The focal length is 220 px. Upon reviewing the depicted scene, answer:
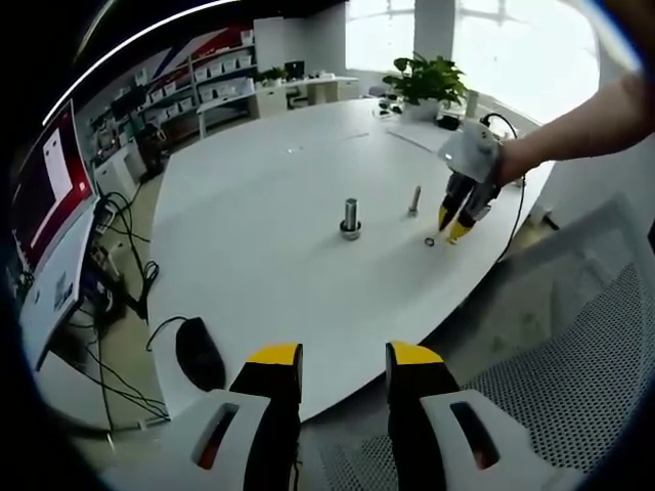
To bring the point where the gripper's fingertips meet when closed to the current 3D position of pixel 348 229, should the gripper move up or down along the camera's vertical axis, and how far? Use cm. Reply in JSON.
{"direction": "up", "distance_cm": 8.1}

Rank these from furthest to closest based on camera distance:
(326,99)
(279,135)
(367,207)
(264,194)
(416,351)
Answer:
(326,99) → (279,135) → (264,194) → (367,207) → (416,351)

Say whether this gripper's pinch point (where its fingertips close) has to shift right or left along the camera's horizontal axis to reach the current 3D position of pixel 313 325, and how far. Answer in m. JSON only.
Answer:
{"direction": "left", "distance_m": 0.031}

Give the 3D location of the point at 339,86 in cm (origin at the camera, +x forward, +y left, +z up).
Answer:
(255.6, 0.7, 240.5)

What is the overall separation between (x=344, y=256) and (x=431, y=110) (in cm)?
94.7

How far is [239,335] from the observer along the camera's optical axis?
25.4cm

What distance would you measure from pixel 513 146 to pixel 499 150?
1.64 inches

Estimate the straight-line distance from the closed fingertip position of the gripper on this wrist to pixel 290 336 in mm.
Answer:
158

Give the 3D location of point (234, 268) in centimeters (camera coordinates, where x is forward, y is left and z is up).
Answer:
(32.6, 17.2, -3.2)

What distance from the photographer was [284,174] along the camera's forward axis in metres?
0.512

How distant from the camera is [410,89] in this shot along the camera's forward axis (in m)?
0.760

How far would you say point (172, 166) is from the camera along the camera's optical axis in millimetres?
667

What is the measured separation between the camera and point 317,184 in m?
0.470

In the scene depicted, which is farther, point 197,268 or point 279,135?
point 279,135

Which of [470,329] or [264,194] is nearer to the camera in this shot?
[470,329]

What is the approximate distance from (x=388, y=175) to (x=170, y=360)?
57.5cm

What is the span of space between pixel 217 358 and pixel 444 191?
1.770ft

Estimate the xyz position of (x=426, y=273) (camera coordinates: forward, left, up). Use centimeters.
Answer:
(31.1, -13.2, -3.8)

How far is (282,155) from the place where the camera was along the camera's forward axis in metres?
0.587

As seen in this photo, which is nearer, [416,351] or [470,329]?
[416,351]

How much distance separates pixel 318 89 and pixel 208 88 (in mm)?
2795

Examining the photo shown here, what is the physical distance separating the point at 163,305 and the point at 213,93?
5364mm

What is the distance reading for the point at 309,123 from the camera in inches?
31.68

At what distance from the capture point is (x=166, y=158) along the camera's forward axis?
2972 millimetres

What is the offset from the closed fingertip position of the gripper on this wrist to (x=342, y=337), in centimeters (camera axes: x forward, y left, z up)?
(13.1, -0.6, -5.9)

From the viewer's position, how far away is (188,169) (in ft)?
2.002

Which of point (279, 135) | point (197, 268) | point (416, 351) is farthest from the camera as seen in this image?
point (279, 135)
